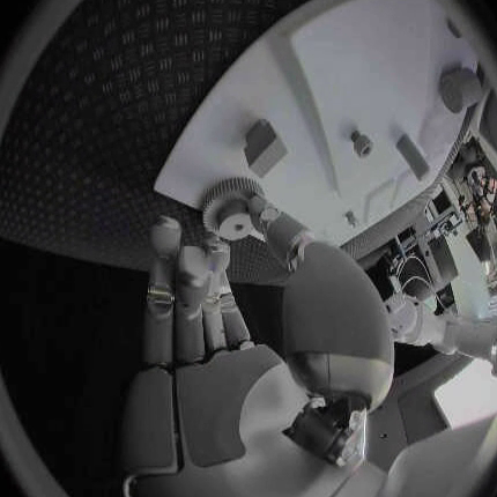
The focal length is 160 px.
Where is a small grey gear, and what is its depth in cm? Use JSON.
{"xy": [232, 191], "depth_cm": 11.8}
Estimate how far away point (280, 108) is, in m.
0.08
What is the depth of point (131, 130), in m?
0.06
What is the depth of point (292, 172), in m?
0.13
